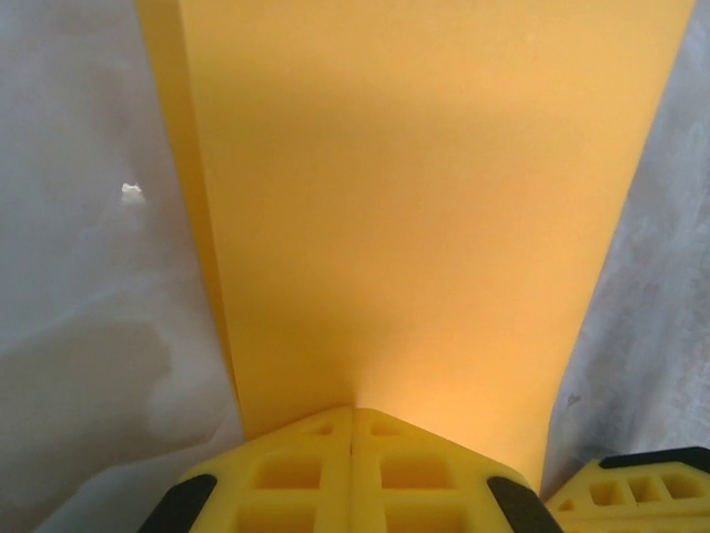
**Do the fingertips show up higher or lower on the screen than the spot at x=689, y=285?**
lower

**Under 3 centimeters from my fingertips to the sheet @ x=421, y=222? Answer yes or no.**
no

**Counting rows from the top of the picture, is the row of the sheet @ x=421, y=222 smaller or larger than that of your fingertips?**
smaller

